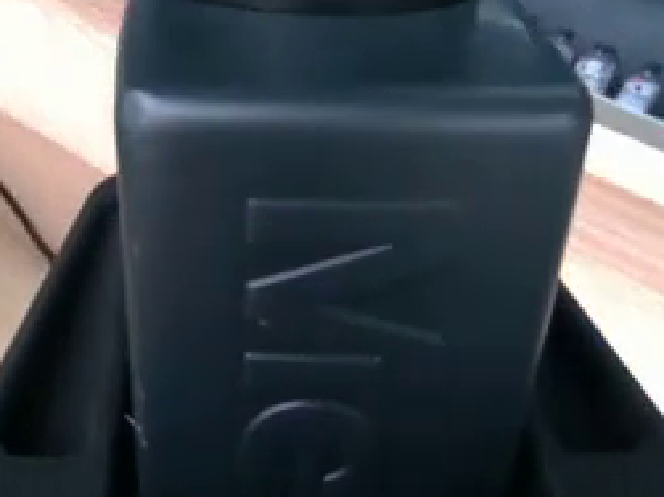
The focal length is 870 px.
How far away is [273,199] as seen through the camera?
2.58 inches

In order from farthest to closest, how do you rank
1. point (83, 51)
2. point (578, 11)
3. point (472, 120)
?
point (578, 11), point (83, 51), point (472, 120)

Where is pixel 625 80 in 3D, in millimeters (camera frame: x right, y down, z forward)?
(632, -366, 1958)

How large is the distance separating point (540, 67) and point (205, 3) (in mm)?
28

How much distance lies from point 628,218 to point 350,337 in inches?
16.84

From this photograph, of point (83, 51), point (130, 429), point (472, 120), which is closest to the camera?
point (472, 120)

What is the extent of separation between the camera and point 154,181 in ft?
0.209

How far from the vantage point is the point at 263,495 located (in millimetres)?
80

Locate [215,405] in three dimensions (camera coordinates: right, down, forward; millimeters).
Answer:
(-10, 14, 75)

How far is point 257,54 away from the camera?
66 mm

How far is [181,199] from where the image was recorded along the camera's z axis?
0.065m

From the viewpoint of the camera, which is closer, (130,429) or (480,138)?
(480,138)

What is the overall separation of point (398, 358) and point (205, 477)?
0.021 meters

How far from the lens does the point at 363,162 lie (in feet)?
0.212

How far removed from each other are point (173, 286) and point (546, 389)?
4.4 centimetres

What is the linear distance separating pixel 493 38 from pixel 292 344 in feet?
0.098

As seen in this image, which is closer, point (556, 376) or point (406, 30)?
point (406, 30)

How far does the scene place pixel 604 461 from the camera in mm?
84

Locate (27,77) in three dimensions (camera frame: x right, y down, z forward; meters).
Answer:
(-0.226, -0.127, 0.619)

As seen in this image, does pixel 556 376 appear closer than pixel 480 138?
No

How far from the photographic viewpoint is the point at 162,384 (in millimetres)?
73

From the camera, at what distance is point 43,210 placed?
1.681 feet

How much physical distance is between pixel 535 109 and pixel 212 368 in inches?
1.30
